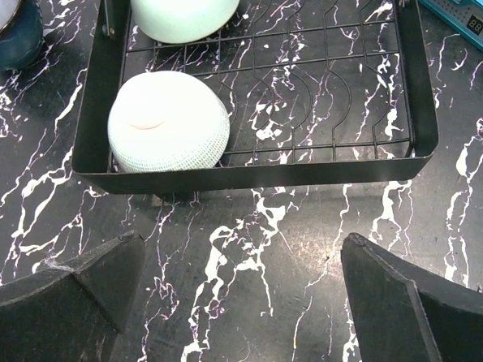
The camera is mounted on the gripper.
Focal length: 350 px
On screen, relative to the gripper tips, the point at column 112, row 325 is lower.
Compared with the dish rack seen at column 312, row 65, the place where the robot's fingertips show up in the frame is lower.
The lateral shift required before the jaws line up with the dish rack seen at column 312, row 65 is 7 cm to the right.
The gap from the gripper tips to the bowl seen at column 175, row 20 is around 27 cm.
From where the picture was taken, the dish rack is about 36 cm away.
